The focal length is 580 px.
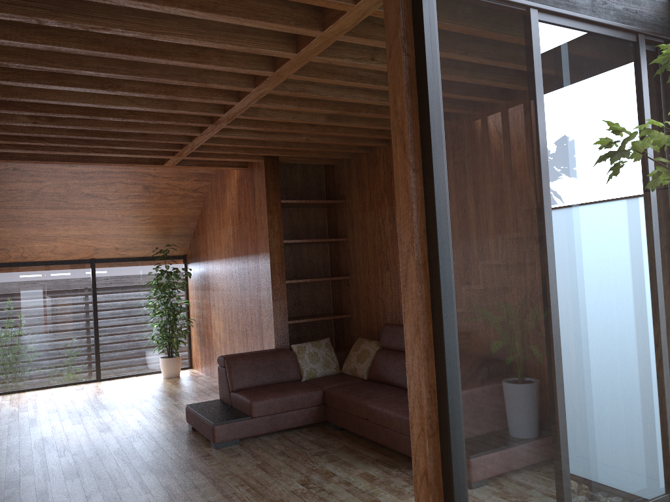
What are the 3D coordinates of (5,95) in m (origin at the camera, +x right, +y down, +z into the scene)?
(-1.85, -0.87, 3.17)

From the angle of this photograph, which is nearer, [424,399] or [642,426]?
[642,426]

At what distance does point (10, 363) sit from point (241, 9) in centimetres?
619

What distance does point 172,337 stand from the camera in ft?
23.9

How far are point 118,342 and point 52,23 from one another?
19.2 ft

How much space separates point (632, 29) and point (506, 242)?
66cm

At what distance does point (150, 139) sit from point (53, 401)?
355 centimetres

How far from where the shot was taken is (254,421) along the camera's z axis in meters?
4.31

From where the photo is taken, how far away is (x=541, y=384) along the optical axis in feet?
5.51

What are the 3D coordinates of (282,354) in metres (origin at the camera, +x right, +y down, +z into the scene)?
(-0.53, 0.87, 5.01)

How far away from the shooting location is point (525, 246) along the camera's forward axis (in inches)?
67.4

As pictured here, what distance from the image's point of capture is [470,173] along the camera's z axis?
6.23ft

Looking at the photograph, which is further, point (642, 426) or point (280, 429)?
point (280, 429)

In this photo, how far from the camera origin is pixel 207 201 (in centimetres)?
699

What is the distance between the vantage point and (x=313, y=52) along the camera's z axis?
2.79 meters

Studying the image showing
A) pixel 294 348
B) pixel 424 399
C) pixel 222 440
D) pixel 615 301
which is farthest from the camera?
pixel 294 348

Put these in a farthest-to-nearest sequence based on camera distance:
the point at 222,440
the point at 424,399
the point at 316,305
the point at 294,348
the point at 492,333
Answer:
1. the point at 316,305
2. the point at 294,348
3. the point at 222,440
4. the point at 424,399
5. the point at 492,333

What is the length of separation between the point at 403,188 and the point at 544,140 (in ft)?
1.91

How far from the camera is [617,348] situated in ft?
4.79

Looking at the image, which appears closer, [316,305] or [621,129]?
[621,129]

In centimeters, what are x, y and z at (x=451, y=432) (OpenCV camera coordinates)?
(37, 62, 201)

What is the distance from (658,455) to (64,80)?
10.2 ft

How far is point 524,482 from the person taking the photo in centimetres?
175
